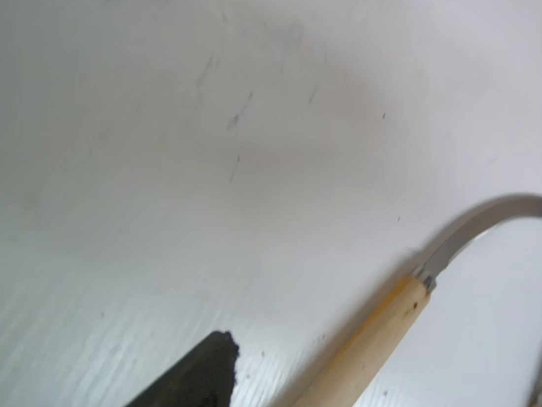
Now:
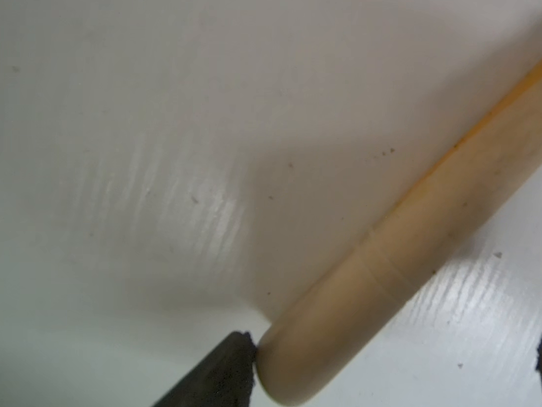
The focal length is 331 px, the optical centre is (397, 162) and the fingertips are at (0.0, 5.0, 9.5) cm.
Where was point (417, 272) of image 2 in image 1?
out of view
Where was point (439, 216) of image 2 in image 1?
[350, 376]
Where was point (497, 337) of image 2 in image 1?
out of view
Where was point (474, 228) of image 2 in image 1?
[369, 381]
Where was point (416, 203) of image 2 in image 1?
[336, 370]
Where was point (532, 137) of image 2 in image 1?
[395, 326]
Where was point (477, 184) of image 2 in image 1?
[369, 354]
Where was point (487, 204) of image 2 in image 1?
[375, 366]
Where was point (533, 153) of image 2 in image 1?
[396, 335]
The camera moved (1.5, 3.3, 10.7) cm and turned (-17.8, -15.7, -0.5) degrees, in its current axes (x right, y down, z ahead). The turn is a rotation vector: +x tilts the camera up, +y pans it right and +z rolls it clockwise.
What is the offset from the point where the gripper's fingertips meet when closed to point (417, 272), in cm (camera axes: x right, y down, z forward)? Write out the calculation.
In image 1: out of view, so can't triangulate
Estimated depth ≈ 9.8 cm
Right of the camera ≈ 0.6 cm
Down from the camera ≈ 3.0 cm
Offset = (right, down, depth) - fingertips = (0.6, 3.0, 9.8) - (0.0, 5.0, 9.5) = (0.6, -2.0, 0.3) cm
Between the fingers? maybe
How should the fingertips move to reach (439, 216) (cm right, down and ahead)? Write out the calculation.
In image 1: (350, 376)
Lens distortion: small, but non-square pixels can throw off triangulation
Estimated depth ≈ 9.6 cm
Right of the camera = (x - centre x) × depth / focal length = (439 - 397) × 9.6 / 331 = 1.2 cm
Down from the camera = (y - centre y) × depth / focal length = (216 - 162) × 9.6 / 331 = 1.6 cm
Offset = (right, down, depth) - fingertips = (1.2, 1.6, 9.6) - (0.0, 5.0, 9.5) = (1.2, -3.4, 0.1) cm
Between the fingers? no
